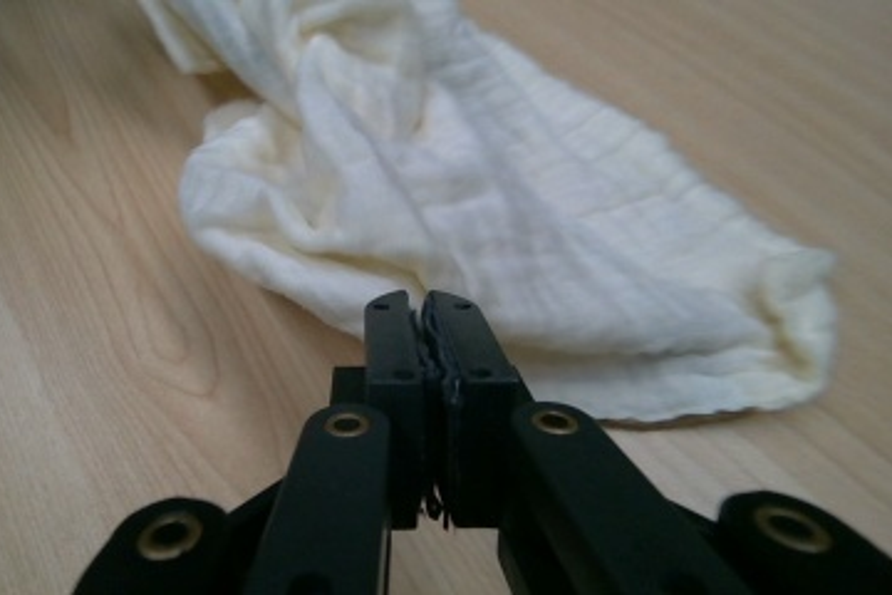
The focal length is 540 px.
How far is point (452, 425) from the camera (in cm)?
7.6
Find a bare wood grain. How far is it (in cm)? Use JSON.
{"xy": [85, 380], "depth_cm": 14.6}
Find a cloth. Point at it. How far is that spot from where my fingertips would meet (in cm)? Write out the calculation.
Where the fingertips would meet: pixel (412, 338), depth ≈ 11.2 cm
Cloth: pixel (424, 169), depth ≈ 14.0 cm
Forward = object depth − fingertip depth = 14.0 − 11.2 = 2.8 cm
Right of the fingertips ≈ 0.5 cm
Down from the fingertips ≈ -4.2 cm
Distance = √(forward² + right² + down²) = √(2.8² + 0.5² + (-4.2)²) = 5.1 cm
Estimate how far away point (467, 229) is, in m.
0.128
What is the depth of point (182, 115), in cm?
19.7
